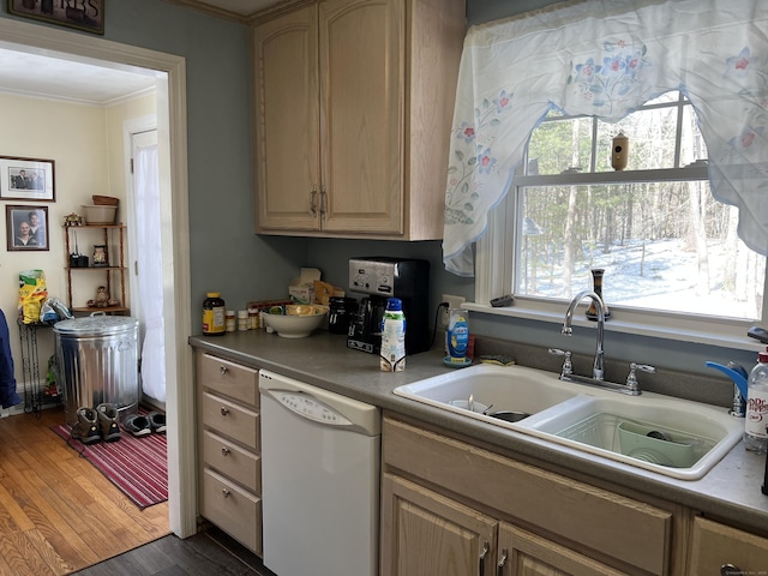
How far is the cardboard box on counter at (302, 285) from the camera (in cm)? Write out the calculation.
Endpoints: (305, 267), (305, 303)
Actual span ≈ 17.3 cm
Apparent span = 303 - 267 = 36 px
Focal length ≈ 620 px
Distance = focal length · actual span / apparent span = 620 · 17.3 / 36 = 297.9 cm
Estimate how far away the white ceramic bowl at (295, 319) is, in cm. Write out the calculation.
Endpoints: (263, 314), (326, 314)
Actual span ≈ 26.9 cm
Apparent span = 326 - 263 = 63 px
Distance = focal length · actual span / apparent span = 620 · 26.9 / 63 = 264.7 cm
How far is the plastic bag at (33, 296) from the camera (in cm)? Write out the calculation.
Endpoints: (33, 269), (33, 323)
Actual span ≈ 36.6 cm
Apparent span = 323 - 269 = 54 px
Distance = focal length · actual span / apparent span = 620 · 36.6 / 54 = 420.2 cm
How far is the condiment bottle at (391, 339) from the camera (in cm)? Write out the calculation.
Endpoints: (393, 297), (392, 372)
Actual span ≈ 25.0 cm
Apparent span = √((393 - 392)² + (372 - 297)²) = 75 px
Distance = focal length · actual span / apparent span = 620 · 25.0 / 75 = 206.7 cm
